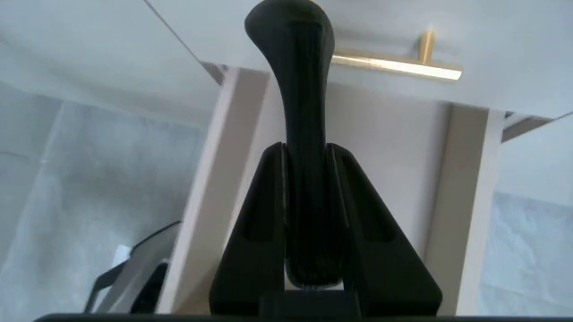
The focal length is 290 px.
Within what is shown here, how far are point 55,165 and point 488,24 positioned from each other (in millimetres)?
1265

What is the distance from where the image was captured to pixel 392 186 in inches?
19.56

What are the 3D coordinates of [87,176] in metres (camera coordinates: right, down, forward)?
(-0.681, 0.055, 1.003)

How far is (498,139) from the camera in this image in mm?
352

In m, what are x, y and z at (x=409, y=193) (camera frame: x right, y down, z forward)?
(0.206, 0.055, 0.490)

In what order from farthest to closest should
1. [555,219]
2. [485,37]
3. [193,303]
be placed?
1. [555,219]
2. [193,303]
3. [485,37]

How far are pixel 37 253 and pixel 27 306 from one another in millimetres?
188

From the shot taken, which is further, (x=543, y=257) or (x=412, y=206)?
(x=543, y=257)

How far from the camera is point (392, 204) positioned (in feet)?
1.619

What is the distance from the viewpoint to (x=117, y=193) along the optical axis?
3.187ft

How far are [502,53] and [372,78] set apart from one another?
0.111m

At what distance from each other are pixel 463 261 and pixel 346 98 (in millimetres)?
301

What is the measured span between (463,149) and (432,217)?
0.126m

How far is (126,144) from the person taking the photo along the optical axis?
3.247 ft

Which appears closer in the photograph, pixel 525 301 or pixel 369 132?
pixel 369 132

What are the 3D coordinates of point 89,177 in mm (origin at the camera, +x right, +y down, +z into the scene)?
(-670, 58, 1000)

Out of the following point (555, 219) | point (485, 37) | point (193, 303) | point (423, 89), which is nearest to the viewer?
point (485, 37)

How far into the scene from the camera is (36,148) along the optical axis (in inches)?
39.86

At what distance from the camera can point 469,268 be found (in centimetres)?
34.3

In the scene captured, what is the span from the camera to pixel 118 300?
0.673m

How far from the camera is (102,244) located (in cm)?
96.9

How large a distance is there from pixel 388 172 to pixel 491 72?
0.273m

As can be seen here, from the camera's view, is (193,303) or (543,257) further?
(543,257)
